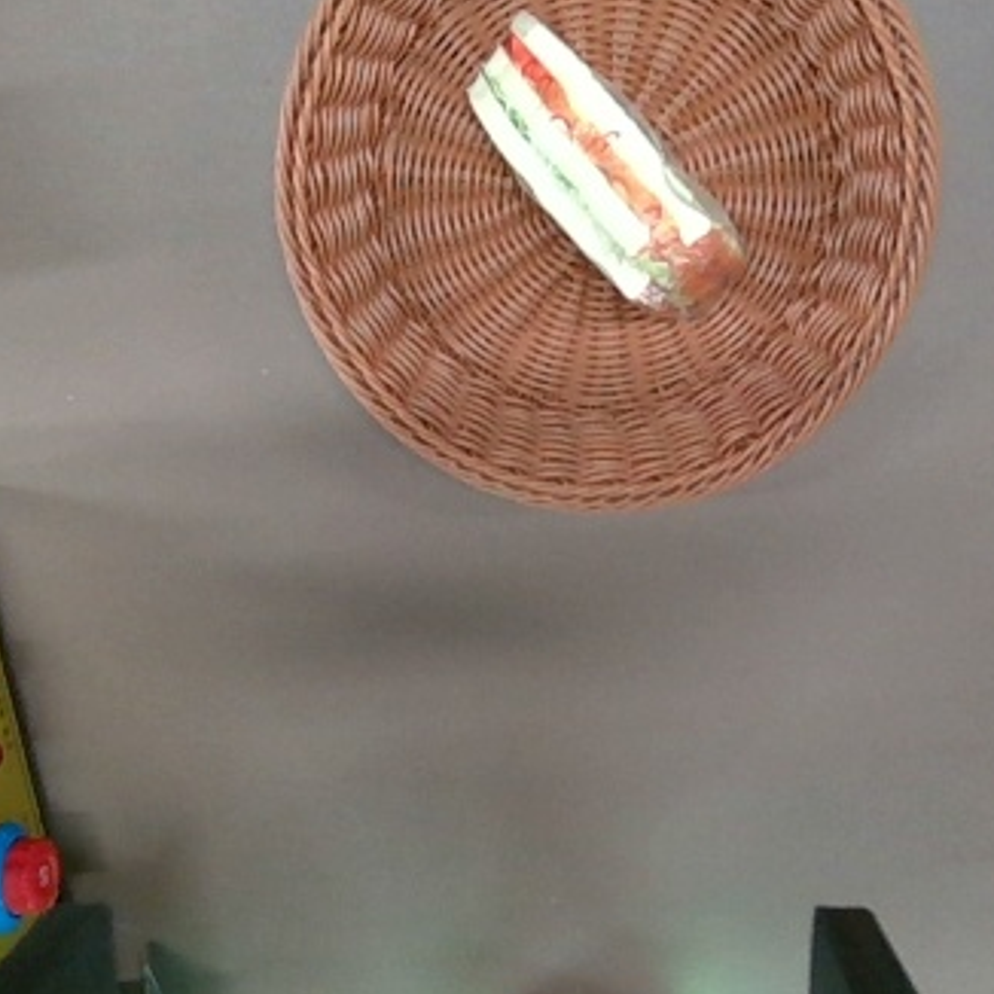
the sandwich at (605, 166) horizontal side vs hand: Right
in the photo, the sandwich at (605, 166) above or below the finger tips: Above
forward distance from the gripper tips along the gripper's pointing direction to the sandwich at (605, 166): 34.4 centimetres
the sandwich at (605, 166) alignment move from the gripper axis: Right: 3.2 centimetres, up: 15.1 centimetres
